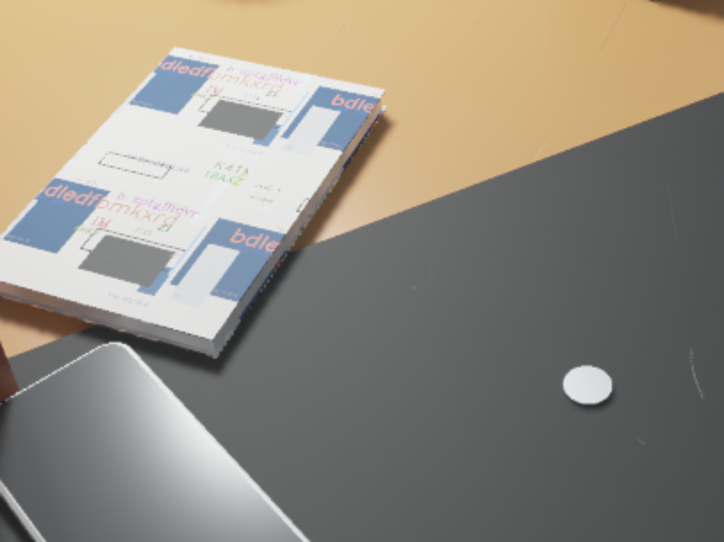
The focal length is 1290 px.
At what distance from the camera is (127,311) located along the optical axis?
1.737ft

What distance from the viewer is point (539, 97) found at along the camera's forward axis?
632mm

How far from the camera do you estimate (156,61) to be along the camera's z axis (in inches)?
26.78

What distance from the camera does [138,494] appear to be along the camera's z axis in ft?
1.53

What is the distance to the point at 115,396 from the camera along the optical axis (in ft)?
1.65

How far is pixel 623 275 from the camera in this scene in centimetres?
53.6

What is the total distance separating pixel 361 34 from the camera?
0.68m

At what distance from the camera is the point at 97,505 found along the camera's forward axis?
1.529 feet
